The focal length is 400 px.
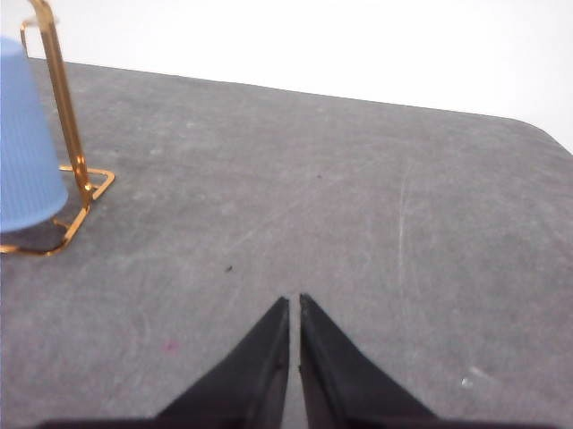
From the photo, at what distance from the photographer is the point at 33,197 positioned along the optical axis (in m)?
0.264

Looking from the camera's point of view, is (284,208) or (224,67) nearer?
(284,208)

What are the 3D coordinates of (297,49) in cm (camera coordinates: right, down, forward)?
(0.6, -26.3, 65.0)

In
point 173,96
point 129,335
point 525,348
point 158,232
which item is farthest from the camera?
point 173,96

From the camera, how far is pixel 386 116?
0.641m

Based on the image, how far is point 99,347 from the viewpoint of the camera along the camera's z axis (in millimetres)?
245

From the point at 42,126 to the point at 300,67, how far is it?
18.74 inches

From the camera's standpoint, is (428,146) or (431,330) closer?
(431,330)

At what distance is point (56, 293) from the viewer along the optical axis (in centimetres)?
27.4

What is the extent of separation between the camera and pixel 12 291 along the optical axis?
0.890ft

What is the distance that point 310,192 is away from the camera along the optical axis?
0.424 metres

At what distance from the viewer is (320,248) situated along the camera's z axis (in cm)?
34.8

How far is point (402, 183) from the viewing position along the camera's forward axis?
18.22 inches

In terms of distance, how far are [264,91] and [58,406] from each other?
0.553 meters

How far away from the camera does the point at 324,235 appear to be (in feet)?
1.194

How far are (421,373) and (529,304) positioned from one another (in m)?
0.127

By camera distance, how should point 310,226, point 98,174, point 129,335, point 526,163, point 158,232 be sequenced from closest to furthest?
point 129,335 → point 158,232 → point 310,226 → point 98,174 → point 526,163

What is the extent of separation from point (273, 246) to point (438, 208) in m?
0.191

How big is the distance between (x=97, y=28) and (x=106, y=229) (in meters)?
0.465

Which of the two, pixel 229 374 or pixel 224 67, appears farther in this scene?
pixel 224 67

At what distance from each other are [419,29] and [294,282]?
499 millimetres

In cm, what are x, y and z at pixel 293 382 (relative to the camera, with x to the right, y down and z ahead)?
(-0.1, 10.0, 24.1)

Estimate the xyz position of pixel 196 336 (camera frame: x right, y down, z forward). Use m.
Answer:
(-0.062, 0.079, 0.259)
